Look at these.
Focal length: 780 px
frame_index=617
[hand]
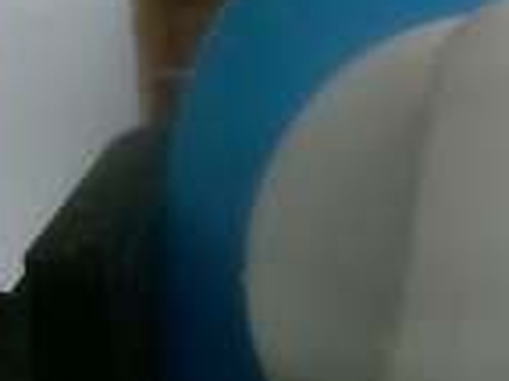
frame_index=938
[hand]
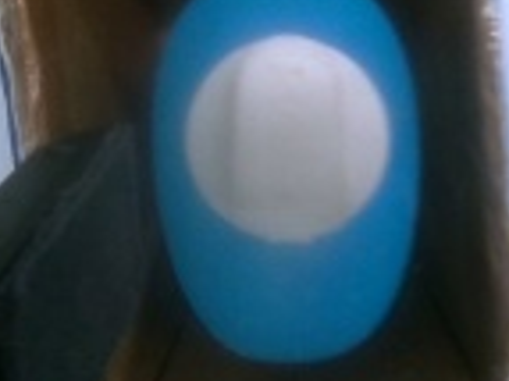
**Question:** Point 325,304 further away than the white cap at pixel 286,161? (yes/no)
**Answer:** yes

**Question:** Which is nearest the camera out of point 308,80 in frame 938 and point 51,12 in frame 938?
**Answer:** It looks like point 308,80 in frame 938 is nearer.

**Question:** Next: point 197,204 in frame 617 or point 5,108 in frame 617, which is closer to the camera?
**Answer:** I'd say point 197,204 in frame 617.

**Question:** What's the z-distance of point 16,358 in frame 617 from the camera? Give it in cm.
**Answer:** Point 16,358 in frame 617 sits about 6.8 centimeters away.

